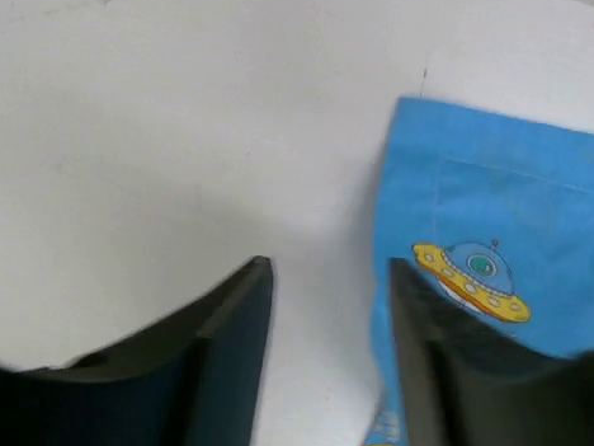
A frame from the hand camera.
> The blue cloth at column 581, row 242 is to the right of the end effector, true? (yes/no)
Yes
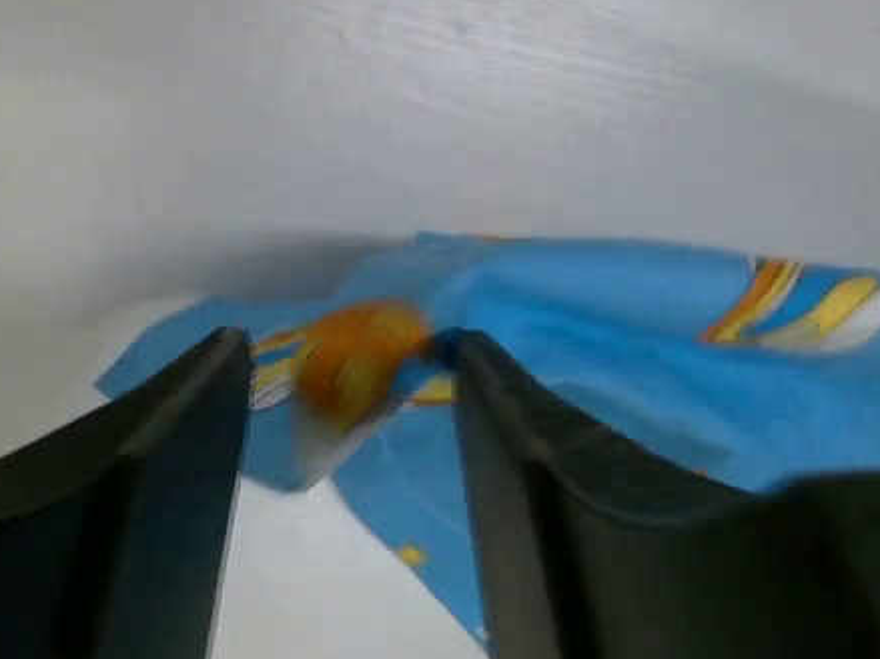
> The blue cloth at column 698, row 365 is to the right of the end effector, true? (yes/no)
Yes
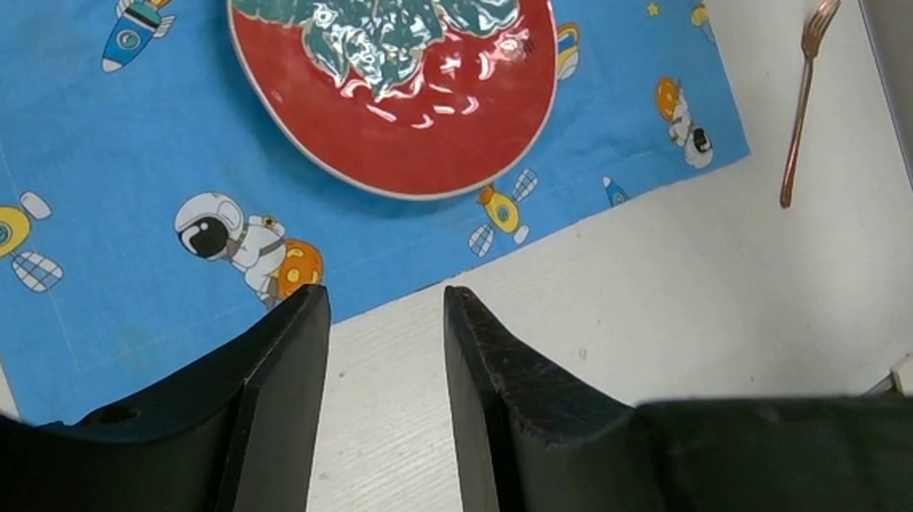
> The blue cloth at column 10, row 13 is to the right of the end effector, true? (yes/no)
No
